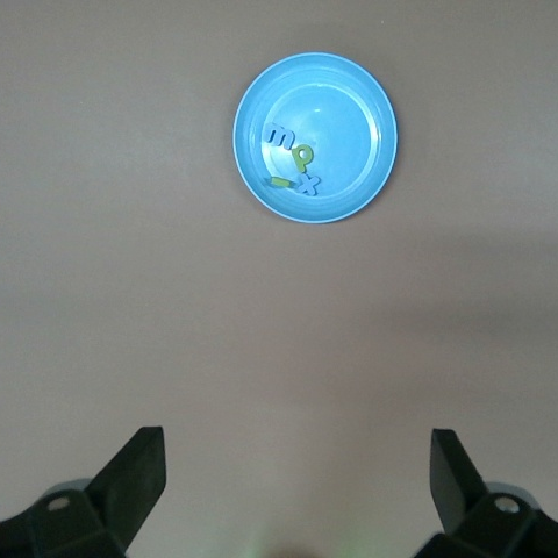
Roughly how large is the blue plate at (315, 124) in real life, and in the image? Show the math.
Actual size: about 19.9 cm
Opposite edges: (315, 52), (315, 222)
Size in the image = 222 - 52 = 170 px
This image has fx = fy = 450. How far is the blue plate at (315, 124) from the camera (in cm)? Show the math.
Depth = focal length * actual size / size in the image = 450 * 19.9 / 170 = 52.7 cm
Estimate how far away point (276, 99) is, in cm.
55.1
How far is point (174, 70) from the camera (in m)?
0.555
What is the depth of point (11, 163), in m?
0.584
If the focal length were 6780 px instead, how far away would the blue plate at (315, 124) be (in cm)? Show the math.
Depth = focal length * actual size / size in the image = 6780 * 19.9 / 170 = 793.7 cm
